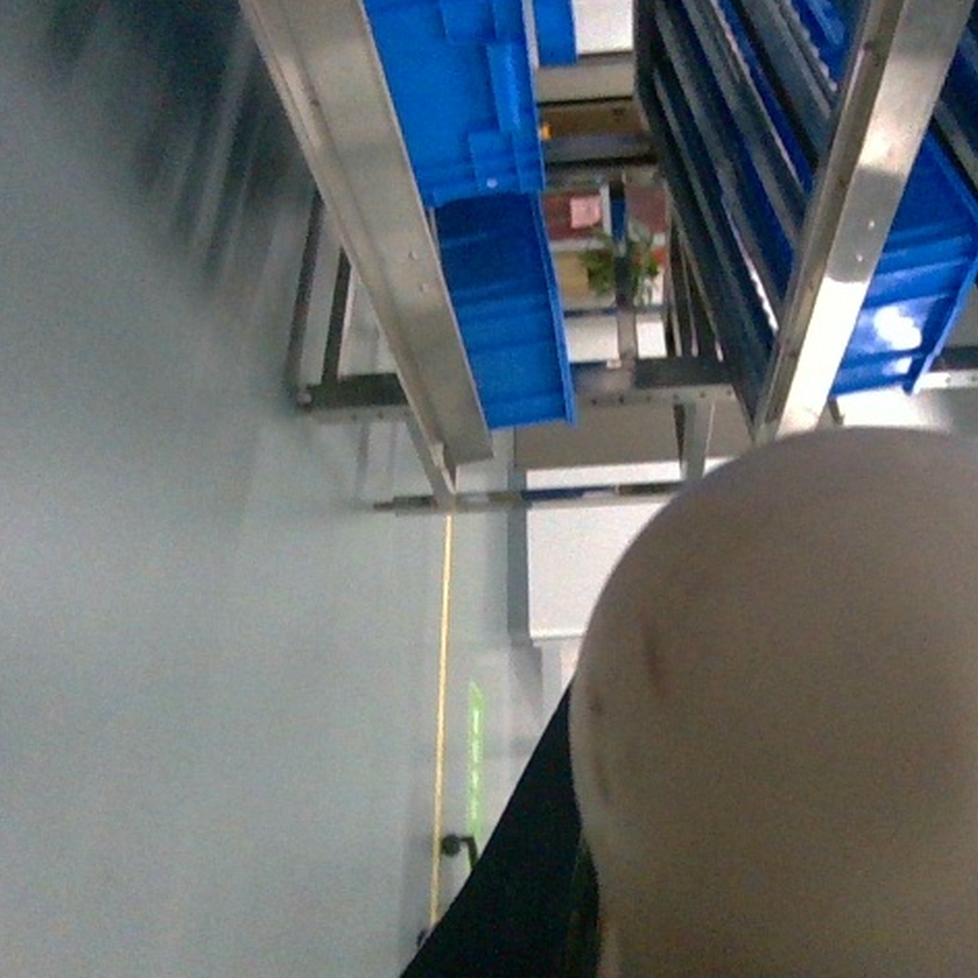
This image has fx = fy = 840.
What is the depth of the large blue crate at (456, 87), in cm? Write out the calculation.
True span ~ 14.9 cm
Endpoints: (391, 96), (531, 77)
Span in pixels = sqrt((531 - 391)**2 + (96 - 77)**2) = 141 px
Distance = focal length * true span / span in pixels = 840 * 14.9 / 141 = 88.8 cm
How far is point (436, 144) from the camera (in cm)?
90.9
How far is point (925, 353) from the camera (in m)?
1.416
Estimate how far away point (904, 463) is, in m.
0.082
